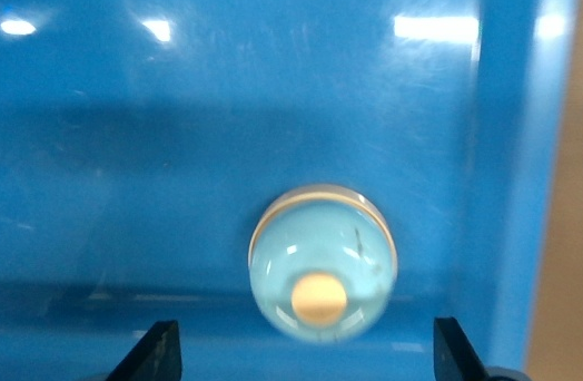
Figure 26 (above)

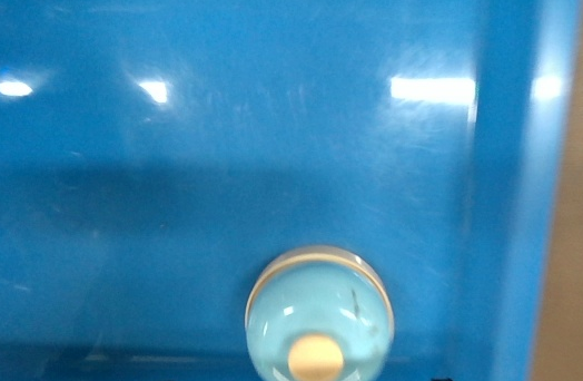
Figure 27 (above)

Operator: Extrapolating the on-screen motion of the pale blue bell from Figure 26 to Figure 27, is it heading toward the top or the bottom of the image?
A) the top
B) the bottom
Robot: B
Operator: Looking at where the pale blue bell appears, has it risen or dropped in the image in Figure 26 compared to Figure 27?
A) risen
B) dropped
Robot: A
